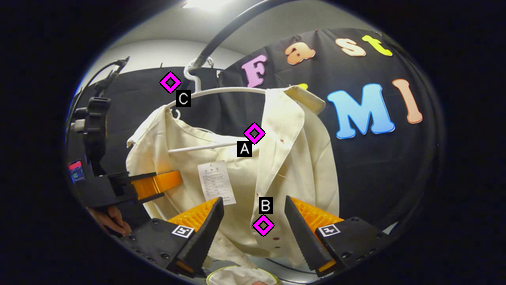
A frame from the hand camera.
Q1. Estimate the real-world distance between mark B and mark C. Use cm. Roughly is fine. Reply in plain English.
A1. The distance of mark B from mark C is about 160 cm.

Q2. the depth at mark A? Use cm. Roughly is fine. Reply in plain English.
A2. Mark A lies at roughly 102 cm from the camera.

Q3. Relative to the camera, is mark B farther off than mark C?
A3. no

